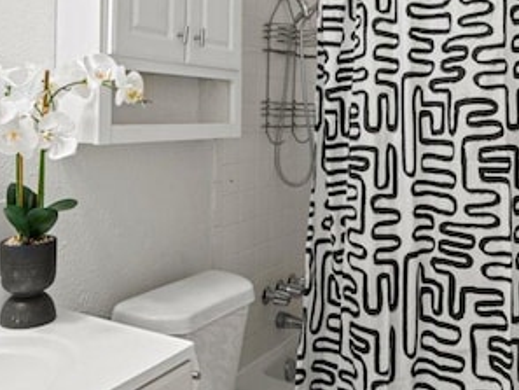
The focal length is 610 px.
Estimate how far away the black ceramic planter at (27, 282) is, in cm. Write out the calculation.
Edge pixels: (26, 242), (26, 329)
Actual size ~ 19.1 cm
Size in pixels = 329 - 242 = 87 px
Distance = focal length * actual size / size in pixels = 610 * 19.1 / 87 = 133.9 cm
